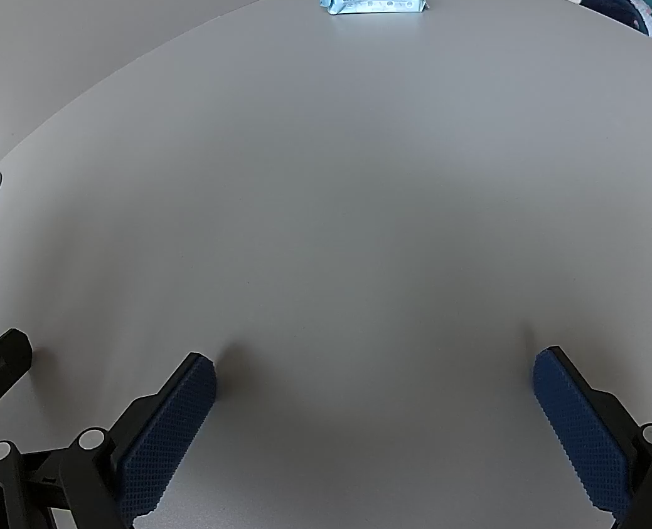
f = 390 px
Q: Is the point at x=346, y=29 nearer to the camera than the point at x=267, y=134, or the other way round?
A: Of the point at x=267, y=134 and the point at x=346, y=29, the one in front from the camera's view is the point at x=267, y=134.
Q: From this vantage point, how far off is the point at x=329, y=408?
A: The point at x=329, y=408 lies at roughly 11 centimeters from the camera.
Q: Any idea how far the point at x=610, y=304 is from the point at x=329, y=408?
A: The Euclidean distance from the point at x=610, y=304 to the point at x=329, y=408 measures 11 centimeters.
